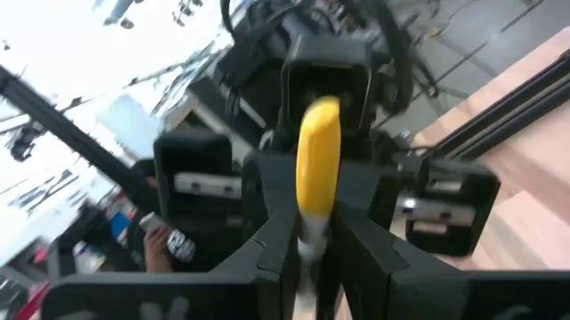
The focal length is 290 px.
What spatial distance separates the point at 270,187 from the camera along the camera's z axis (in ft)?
0.467

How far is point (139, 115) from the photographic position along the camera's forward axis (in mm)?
3818

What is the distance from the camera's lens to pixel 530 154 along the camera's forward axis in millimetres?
397

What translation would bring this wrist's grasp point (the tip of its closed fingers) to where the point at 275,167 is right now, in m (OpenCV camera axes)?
(-0.016, -0.015, 0.042)

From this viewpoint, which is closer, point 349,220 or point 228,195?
point 349,220

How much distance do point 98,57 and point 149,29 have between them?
72.8 centimetres

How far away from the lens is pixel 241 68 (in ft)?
0.743

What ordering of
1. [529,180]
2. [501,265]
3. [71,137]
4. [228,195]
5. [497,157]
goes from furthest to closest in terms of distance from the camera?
[71,137], [497,157], [529,180], [501,265], [228,195]

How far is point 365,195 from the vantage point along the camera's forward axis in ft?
0.454

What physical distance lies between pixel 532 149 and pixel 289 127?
0.413 m

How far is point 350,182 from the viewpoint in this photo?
143mm

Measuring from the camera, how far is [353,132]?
0.170 m

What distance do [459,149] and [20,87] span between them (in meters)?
0.735

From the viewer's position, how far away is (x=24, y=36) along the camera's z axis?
278.0 centimetres

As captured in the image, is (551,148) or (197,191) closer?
(197,191)

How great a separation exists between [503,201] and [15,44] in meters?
3.916

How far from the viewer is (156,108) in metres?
3.956

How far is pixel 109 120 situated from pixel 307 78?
4.124 m

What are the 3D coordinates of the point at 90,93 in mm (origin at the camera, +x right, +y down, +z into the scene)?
(-2298, -795, 3361)

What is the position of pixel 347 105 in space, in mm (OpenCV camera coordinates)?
(35, -31, 161)

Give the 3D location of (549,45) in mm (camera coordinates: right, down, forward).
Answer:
(480, -211, 521)

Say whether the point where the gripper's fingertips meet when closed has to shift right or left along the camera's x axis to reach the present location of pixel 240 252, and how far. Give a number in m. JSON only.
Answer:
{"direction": "left", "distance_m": 0.021}

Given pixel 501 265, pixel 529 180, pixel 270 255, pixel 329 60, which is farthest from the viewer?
pixel 529 180

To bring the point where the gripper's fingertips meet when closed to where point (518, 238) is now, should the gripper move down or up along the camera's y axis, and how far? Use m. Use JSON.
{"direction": "down", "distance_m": 0.072}

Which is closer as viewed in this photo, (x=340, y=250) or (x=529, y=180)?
(x=340, y=250)

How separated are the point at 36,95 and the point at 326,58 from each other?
0.551 meters

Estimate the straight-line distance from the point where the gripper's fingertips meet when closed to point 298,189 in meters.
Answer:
0.022
